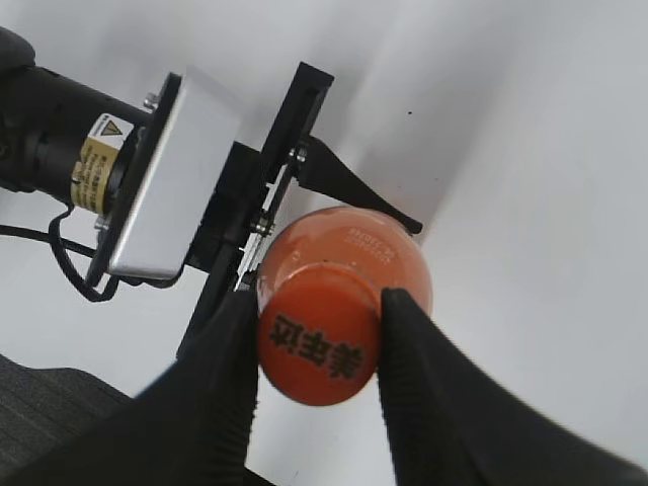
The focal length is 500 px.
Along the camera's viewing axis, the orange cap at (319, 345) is 11 centimetres out.
